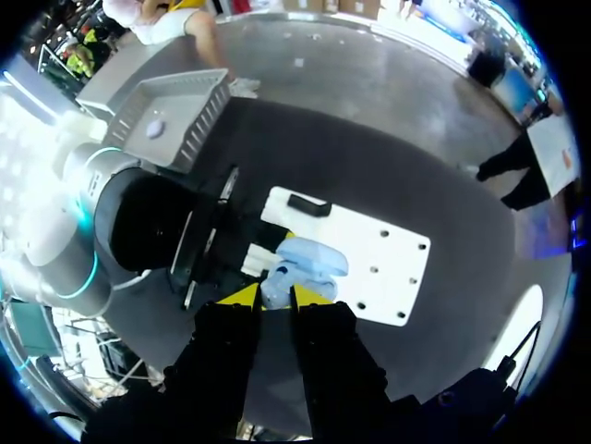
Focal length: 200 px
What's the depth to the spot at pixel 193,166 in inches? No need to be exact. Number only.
14
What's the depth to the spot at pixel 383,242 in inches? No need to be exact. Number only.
11
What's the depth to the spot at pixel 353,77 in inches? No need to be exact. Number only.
16
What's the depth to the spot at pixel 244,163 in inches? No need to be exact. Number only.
13
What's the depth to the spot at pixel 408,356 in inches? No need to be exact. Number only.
9
